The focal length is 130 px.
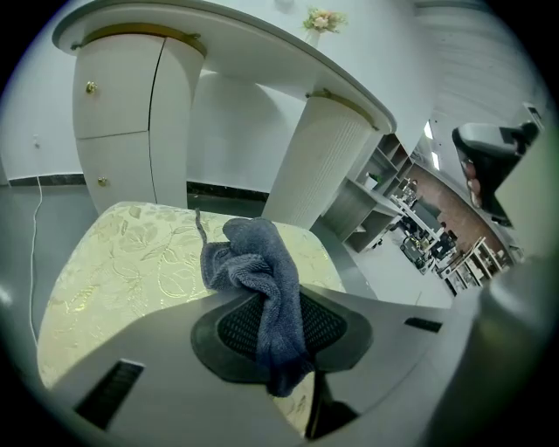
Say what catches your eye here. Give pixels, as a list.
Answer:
- white table [261,61]

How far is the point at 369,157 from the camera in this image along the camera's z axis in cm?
89.2

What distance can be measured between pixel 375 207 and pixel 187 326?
115.8cm

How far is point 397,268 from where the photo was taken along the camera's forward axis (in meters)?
1.69

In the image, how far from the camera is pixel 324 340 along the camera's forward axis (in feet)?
0.21

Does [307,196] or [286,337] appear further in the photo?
[307,196]

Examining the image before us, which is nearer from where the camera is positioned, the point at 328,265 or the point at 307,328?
the point at 307,328

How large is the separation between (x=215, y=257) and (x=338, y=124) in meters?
0.50

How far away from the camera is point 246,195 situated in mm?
975

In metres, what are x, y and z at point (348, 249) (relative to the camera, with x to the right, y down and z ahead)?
(0.868, 0.342, 1.517)

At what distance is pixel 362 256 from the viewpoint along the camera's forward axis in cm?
152.6

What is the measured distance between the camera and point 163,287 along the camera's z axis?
79 millimetres

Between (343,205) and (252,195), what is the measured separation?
800 millimetres

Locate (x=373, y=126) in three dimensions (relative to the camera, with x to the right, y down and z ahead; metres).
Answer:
(0.365, -0.370, 0.374)

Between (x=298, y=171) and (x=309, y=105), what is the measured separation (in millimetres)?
263

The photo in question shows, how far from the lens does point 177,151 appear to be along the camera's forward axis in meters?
0.33

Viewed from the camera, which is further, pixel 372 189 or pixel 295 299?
pixel 372 189

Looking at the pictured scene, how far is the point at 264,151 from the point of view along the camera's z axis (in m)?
0.79
